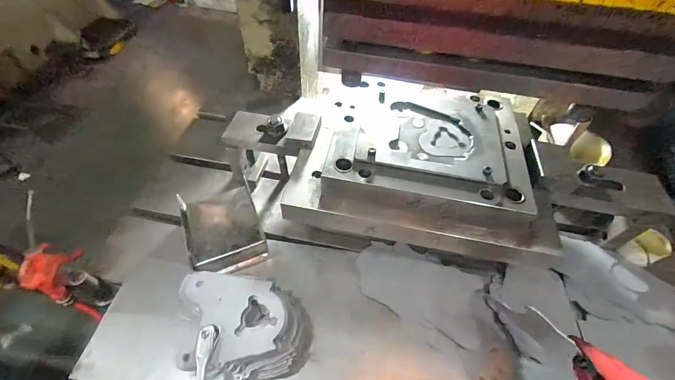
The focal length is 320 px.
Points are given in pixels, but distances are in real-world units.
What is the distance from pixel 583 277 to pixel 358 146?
1.664 ft

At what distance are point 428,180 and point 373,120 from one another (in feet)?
0.483

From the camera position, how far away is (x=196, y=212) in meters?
0.607

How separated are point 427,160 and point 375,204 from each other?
0.364ft

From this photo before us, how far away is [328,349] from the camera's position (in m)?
0.514

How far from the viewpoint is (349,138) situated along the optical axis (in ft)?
1.742

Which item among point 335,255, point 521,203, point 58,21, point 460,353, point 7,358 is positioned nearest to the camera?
point 521,203

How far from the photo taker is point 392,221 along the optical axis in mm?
498

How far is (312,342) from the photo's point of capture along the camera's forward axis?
51.4 cm

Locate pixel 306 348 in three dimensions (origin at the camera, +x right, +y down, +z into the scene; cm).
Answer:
(-4.9, 25.3, 50.5)

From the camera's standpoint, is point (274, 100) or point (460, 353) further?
point (274, 100)

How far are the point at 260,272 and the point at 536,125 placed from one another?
2.243 ft

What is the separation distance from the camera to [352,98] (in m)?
0.605

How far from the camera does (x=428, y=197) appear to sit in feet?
1.590

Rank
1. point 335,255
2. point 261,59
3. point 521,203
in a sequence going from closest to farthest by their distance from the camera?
point 521,203, point 335,255, point 261,59

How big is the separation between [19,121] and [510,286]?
2765mm

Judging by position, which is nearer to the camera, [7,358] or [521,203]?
[521,203]

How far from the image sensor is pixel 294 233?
0.638m

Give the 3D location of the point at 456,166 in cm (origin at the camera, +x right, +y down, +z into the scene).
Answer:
(18.7, -3.8, 50.0)

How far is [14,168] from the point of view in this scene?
188.0 centimetres

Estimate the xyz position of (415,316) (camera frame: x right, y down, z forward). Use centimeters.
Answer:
(13.1, 21.3, 53.6)

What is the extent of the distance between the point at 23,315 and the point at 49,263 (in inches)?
45.33

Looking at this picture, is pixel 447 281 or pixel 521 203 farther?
pixel 447 281
